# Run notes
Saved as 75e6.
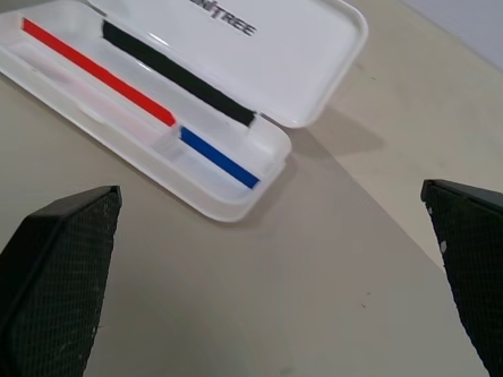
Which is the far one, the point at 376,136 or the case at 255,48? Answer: the point at 376,136
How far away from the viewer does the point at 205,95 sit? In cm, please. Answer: 30.2 cm
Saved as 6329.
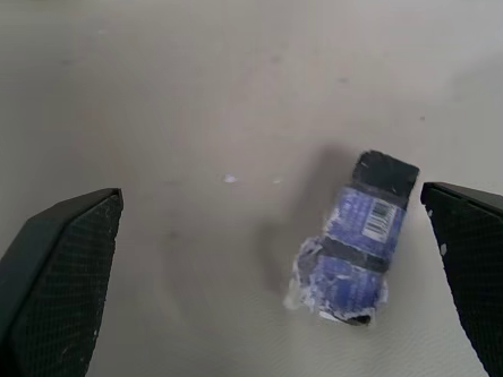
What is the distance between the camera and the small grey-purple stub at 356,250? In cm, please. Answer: 10.1 cm
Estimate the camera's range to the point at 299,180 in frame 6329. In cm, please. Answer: 12.1 cm
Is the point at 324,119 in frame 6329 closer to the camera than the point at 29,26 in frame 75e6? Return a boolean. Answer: true
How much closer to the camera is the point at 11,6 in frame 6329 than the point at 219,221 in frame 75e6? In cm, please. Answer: 9.9 cm
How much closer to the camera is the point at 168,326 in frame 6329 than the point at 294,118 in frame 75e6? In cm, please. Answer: 19.3 cm
